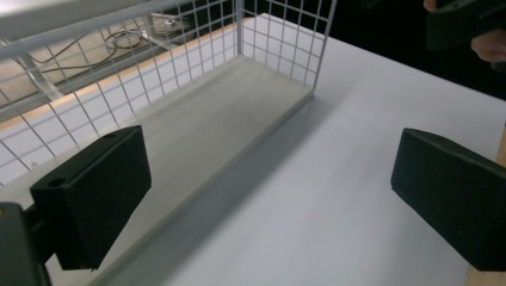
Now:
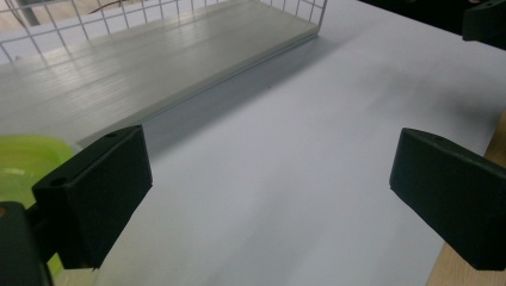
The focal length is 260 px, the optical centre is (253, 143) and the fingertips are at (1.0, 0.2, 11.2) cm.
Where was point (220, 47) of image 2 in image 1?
[224, 128]
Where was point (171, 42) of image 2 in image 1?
[176, 126]
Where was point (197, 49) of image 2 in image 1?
[202, 134]
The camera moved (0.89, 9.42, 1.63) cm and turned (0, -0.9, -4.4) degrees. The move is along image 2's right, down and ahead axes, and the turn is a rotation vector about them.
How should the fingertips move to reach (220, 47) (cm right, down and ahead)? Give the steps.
Same point in image 1: (224, 128)
Lens distortion: small
Without the rotation = (224, 128) rotated by (0, 0.9, 4.4) degrees = (229, 126)
Shift in y = 126 − 47 = 79 px
Pixels from centre = 126 − 143 = -17 px
Depth = (focal length × move down − pixels from centre × move ahead) ÷ shift = (260 × 9.42 − (-17) × 1.63) ÷ 79 = (2449.2 − (-27.71)) ÷ 79 = 2476.91 ÷ 79 = 31.4 cm
Right of the camera = (x − centre x) × depth ÷ focal length = (220 − 253) × 31.4 ÷ 260 = -4.0 cm
Down from the camera = (y − centre y) × depth ÷ focal length = (47 − 143) × 31.4 ÷ 260 = -11.6 cm
Offset = (right, down, depth) − fingertips = (-4.0, -11.6, 31.4) − (1.0, 0.2, 11.2) = (-5.0, -11.8, 20.2) cm
Between the fingers? no
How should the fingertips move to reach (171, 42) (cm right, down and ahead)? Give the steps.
Same point in image 1: (176, 126)
Lens distortion: small
Without the rotation = (176, 126) rotated by (0, 0.9, 4.4) degrees = (182, 120)
Shift in y = 120 − 42 = 78 px
Pixels from centre = 120 − 143 = -23 px
Depth = (focal length × move down − pixels from centre × move ahead) ÷ shift = (260 × 9.42 − (-23) × 1.63) ÷ 78 = (2449.2 − (-37.49)) ÷ 78 = 2486.69 ÷ 78 = 31.9 cm
Right of the camera = (x − centre x) × depth ÷ focal length = (171 − 253) × 31.9 ÷ 260 = -10.1 cm
Down from the camera = (y − centre y) × depth ÷ focal length = (42 − 143) × 31.9 ÷ 260 = -12.4 cm
Offset = (right, down, depth) − fingertips = (-10.1, -12.4, 31.9) − (1.0, 0.2, 11.2) = (-11.1, -12.6, 20.7) cm
Between the fingers? no
